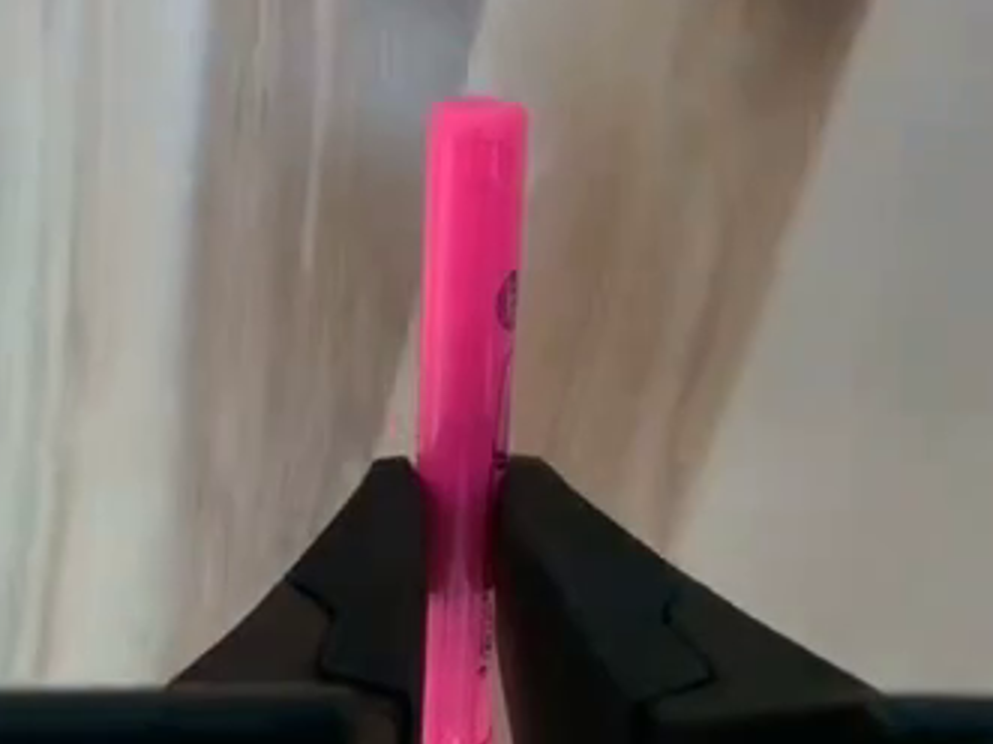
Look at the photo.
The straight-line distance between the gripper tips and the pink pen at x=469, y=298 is 2.8cm.
